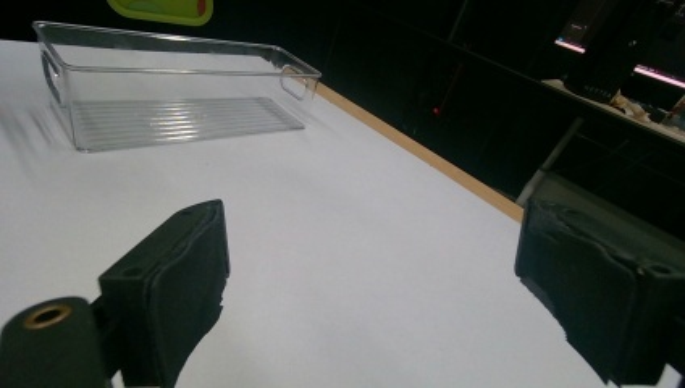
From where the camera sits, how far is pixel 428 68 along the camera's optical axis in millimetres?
1647

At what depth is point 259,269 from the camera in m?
0.246

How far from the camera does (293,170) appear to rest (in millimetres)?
367

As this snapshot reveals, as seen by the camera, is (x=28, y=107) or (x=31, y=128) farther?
(x=28, y=107)

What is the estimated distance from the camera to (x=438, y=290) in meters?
0.283

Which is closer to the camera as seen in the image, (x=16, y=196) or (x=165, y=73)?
(x=16, y=196)

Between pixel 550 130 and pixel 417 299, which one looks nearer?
pixel 417 299

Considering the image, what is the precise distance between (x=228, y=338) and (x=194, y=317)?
140 mm

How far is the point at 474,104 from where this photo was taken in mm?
1812

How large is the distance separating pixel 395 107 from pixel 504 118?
510 millimetres

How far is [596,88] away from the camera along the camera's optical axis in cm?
106.4

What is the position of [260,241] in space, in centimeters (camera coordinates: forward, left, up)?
(26.9, 6.2, -3.7)

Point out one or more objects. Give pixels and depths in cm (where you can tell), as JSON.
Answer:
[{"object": "green case", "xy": [162, 8]}, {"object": "tray", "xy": [173, 86], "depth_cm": 35.3}]

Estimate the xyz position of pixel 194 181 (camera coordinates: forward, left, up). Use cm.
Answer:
(30.4, 12.8, 1.0)

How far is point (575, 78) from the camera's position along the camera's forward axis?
1.103 m

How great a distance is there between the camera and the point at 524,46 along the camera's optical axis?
1483 millimetres

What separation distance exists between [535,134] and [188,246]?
175.1 cm

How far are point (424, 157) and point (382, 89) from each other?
1.164m
